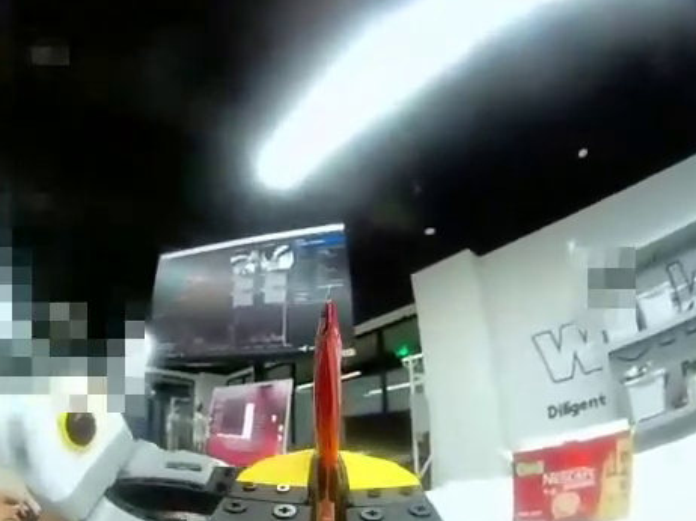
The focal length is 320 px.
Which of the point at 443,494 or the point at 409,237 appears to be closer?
the point at 443,494

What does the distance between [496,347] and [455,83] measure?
216.7 cm

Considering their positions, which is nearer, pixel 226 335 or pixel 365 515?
pixel 365 515

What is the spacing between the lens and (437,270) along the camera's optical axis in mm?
3095

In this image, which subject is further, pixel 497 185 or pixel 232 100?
pixel 497 185

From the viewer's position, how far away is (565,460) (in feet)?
1.237

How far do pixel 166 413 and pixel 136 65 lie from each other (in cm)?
493.0

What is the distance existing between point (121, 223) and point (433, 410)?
3321 mm

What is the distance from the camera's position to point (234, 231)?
8.636 ft

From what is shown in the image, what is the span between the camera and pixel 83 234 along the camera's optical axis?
2.356 m

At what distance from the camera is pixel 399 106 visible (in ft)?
6.089

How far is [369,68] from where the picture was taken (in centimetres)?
139.3

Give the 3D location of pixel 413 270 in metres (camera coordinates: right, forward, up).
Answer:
(0.679, 3.258, -0.094)

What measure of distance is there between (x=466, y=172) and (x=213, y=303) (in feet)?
6.914

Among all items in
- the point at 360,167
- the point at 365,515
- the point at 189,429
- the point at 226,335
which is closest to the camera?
the point at 365,515

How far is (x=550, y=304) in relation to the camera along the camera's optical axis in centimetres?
235.1

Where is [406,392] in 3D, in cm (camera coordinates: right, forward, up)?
(70.7, 350.3, -154.4)

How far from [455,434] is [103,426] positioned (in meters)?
2.804

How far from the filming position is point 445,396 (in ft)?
8.302

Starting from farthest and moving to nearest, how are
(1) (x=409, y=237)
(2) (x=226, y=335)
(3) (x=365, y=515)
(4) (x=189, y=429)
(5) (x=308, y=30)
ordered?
(4) (x=189, y=429) > (1) (x=409, y=237) > (5) (x=308, y=30) > (2) (x=226, y=335) > (3) (x=365, y=515)

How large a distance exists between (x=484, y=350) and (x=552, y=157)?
1.699m

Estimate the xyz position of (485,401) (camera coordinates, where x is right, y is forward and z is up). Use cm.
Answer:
(116.0, 226.6, -112.1)

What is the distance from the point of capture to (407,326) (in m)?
3.848
